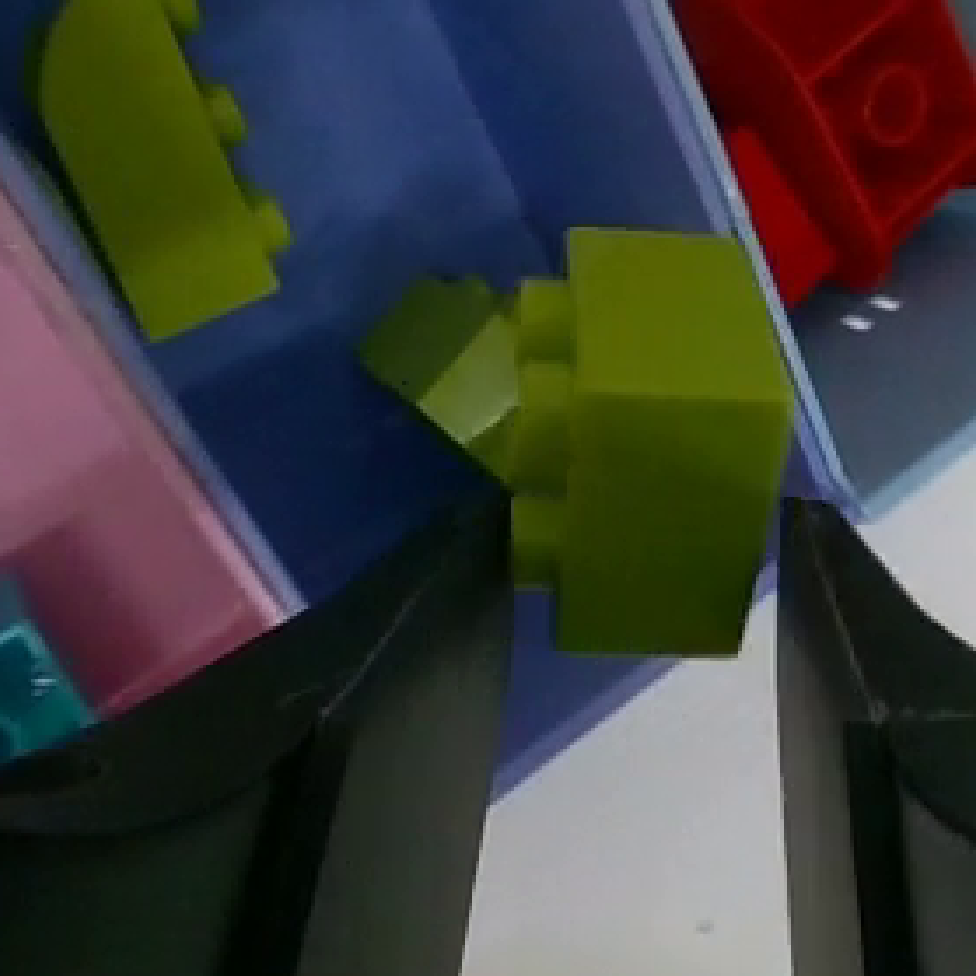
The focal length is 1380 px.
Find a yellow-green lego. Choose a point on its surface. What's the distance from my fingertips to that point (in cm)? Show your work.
Where the fingertips would meet: at (626, 523), depth ≈ 14.9 cm
Yellow-green lego: at (187, 236), depth ≈ 18.4 cm
Ahead = object depth - fingertip depth = 18.4 - 14.9 = 3.5 cm
Right of the fingertips ≈ -6.0 cm
Down from the fingertips ≈ -3.5 cm
Straight-line distance = √(ahead² + right² + down²) = √(3.5² + (-6.0)² + (-3.5)²) = 7.8 cm
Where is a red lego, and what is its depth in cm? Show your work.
Position in the image: (827, 43)
Edge pixels: (764, 146), (948, 7)
Size in the image = √((948 - 764)² + (146 - 7)²) = 231 px
Actual size ≈ 3.8 cm
Distance = focal length × actual size / size in the image = 1380 × 3.8 / 231 = 22.7 cm
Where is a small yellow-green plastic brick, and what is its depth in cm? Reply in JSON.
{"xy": [446, 348], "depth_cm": 21.4}
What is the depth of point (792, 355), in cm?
19.6
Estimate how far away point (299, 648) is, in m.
0.096
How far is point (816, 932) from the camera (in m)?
0.107
